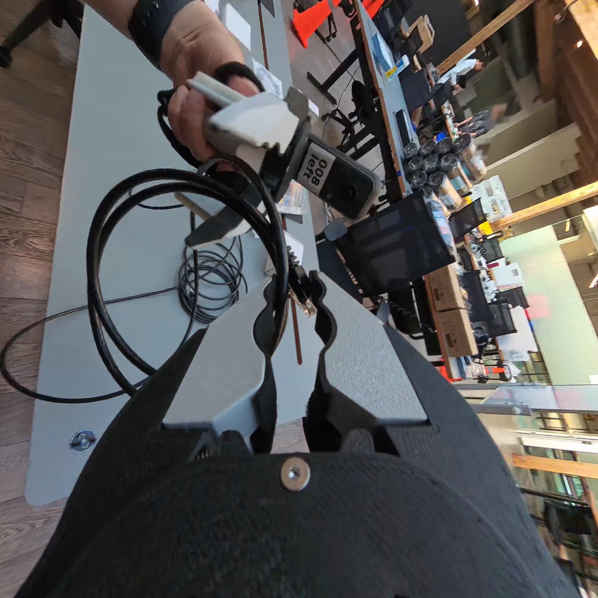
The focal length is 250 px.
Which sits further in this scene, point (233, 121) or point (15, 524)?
point (15, 524)

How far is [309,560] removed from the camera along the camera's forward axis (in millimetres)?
40

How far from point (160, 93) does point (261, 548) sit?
0.967 feet

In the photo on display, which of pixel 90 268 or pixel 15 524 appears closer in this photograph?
pixel 90 268

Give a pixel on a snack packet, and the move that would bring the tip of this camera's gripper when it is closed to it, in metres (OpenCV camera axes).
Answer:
(294, 200), offset (-0.016, -0.365, 0.812)

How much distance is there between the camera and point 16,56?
3.617 feet

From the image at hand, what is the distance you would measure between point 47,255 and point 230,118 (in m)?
1.335

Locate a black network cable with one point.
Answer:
(284,265)

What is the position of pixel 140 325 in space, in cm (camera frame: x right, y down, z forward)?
(-33.1, 5.6, 52.4)

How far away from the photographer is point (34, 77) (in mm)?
1127

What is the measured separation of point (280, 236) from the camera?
0.131 metres

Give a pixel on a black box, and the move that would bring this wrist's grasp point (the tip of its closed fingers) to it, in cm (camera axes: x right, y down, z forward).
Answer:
(388, 252), offset (52.3, -25.8, 130.7)

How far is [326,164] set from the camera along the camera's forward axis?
0.774 ft

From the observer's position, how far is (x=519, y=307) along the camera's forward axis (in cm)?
311.1

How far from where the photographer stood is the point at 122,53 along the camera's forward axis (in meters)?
0.651

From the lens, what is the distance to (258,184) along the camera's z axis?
0.140 metres

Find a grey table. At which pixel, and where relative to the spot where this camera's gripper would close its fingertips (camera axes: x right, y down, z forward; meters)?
[97,162], offset (-0.437, -0.284, 0.392)

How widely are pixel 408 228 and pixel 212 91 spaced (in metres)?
1.418

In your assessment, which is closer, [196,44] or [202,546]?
[202,546]

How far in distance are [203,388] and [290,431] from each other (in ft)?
5.715

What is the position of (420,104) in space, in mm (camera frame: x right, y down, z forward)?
(1349, -2159, 2789)
